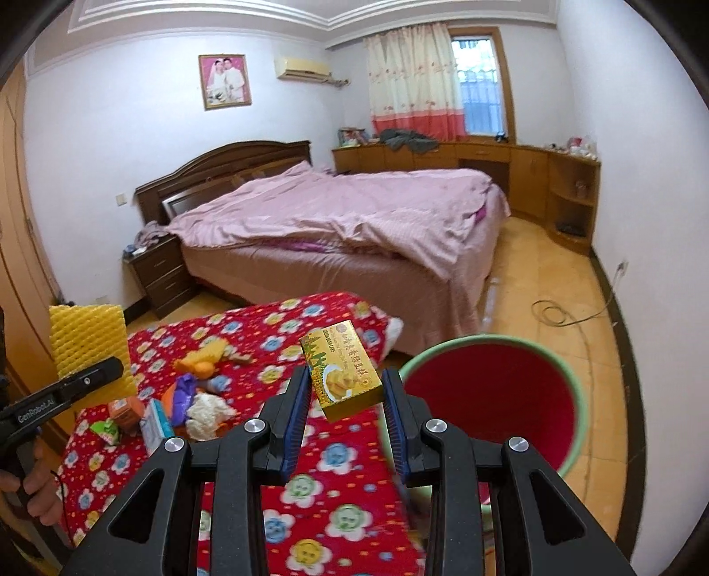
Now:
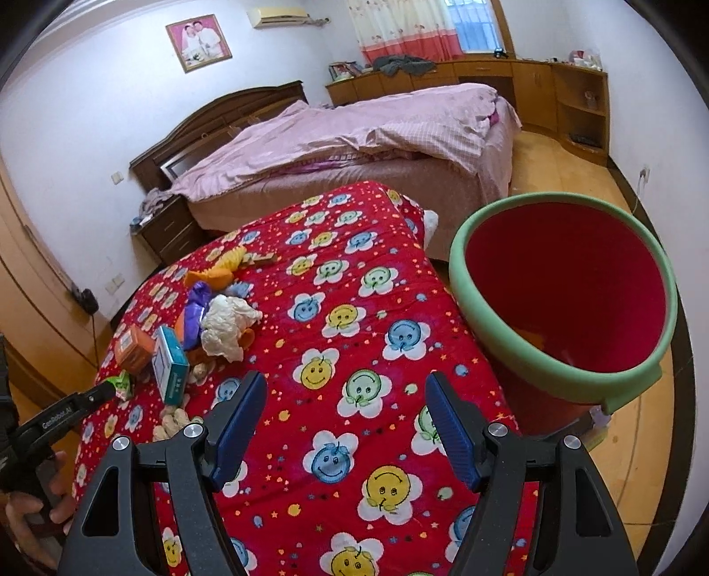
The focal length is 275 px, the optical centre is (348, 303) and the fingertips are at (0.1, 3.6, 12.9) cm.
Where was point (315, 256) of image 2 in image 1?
[283, 368]
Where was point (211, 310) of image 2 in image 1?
[197, 404]
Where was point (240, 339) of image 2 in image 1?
[217, 430]
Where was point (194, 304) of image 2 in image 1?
[182, 391]
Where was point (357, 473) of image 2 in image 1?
[290, 540]
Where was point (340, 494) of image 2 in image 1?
[278, 550]
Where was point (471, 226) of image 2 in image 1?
[422, 359]
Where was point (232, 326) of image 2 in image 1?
[213, 422]
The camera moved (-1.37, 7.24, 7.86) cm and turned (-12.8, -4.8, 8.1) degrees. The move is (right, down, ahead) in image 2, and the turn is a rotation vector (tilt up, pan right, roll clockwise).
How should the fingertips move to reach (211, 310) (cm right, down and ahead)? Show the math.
Match in image 1: (197, 404)
Lens distortion: too large to triangulate
Depth ≈ 23.2 cm
Right of the camera ≈ -12.7 cm
Down from the camera ≈ 0.6 cm
From the fingertips = (right, down, depth) - fingertips = (-12.7, 0.6, 23.2) - (0.1, 3.6, 12.9) = (-12.8, -3.0, 10.3) cm
Between the fingers? no
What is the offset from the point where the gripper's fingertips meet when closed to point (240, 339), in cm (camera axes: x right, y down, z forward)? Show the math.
Match in image 1: (217, 430)
Lens distortion: too large to triangulate
Depth ≈ 24.7 cm
Right of the camera ≈ -10.3 cm
Down from the camera ≈ 3.5 cm
From the fingertips = (right, down, depth) - fingertips = (-10.3, 3.5, 24.7) - (0.1, 3.6, 12.9) = (-10.4, -0.1, 11.8) cm
Between the fingers? no
